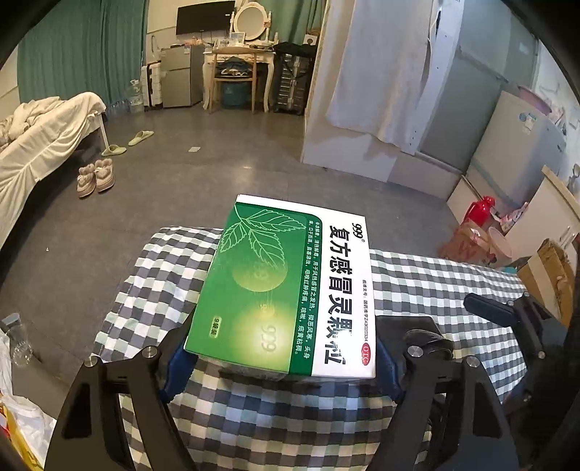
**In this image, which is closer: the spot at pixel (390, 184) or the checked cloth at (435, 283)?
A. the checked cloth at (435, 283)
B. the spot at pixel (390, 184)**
A

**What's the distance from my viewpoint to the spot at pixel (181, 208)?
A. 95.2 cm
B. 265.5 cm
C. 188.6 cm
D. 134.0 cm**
A

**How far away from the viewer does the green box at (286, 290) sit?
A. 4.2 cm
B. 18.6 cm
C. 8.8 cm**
C

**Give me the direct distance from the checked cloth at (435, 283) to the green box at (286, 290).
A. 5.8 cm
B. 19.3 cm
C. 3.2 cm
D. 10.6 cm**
B

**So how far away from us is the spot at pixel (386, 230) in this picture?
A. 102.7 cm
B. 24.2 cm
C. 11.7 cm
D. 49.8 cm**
A

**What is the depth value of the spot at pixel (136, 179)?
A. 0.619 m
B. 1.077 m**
B

